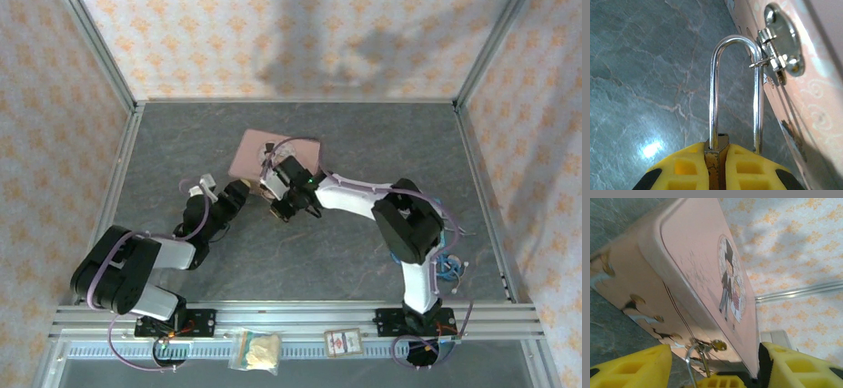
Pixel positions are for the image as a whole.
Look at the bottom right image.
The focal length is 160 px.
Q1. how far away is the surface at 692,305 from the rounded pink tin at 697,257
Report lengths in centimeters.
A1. 3.9 centimeters

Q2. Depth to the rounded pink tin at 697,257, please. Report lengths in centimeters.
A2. 12.4 centimeters

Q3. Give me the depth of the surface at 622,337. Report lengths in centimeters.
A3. 14.6 centimeters

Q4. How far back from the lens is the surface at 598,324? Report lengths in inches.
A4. 5.1 inches

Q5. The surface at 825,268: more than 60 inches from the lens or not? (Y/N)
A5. N

